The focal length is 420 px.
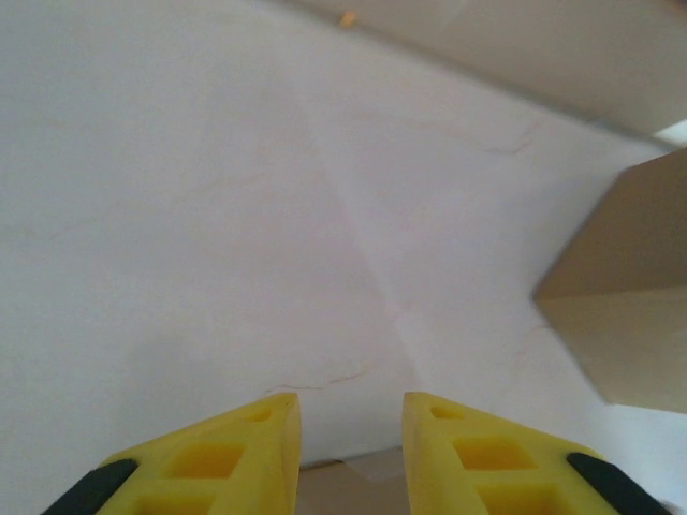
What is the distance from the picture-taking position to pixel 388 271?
1.095 feet

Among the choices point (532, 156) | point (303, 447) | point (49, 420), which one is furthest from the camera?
point (532, 156)

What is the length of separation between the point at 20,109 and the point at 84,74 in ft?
0.146

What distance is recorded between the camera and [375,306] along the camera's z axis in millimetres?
323

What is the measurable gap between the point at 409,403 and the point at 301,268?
225mm

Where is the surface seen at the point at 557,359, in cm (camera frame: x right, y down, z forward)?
(19.6, 9.5, 38.5)

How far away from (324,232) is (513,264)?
0.185 metres

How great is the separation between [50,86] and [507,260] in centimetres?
37.3

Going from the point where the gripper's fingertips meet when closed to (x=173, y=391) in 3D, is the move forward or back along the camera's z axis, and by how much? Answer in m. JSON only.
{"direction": "forward", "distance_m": 0.165}

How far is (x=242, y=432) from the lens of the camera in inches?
2.86

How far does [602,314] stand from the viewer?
1.092 ft

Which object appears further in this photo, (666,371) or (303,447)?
(666,371)

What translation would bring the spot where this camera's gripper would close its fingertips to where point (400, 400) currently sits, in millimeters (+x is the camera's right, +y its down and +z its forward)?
(41, 73, 222)

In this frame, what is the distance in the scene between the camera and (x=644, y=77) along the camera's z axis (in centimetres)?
43.5

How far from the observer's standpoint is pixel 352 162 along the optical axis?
1.120 ft

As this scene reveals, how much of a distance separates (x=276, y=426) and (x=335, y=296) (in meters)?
0.238

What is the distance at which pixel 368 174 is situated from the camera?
1.132 feet

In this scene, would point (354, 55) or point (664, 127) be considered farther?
point (664, 127)

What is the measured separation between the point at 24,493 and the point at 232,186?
211 mm

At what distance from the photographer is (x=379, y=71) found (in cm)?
37.2

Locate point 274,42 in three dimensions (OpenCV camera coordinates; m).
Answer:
(-0.056, -0.172, 0.337)

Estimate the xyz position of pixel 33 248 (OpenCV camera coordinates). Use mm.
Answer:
(-182, -5, 245)

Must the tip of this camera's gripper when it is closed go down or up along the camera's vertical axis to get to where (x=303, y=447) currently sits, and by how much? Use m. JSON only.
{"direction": "down", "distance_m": 0.093}

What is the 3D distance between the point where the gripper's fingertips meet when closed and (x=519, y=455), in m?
0.037

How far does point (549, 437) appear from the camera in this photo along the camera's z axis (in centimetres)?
7.0

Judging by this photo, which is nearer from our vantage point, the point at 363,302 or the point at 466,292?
the point at 363,302

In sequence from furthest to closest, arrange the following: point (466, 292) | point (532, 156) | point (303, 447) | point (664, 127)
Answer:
point (664, 127) → point (532, 156) → point (466, 292) → point (303, 447)
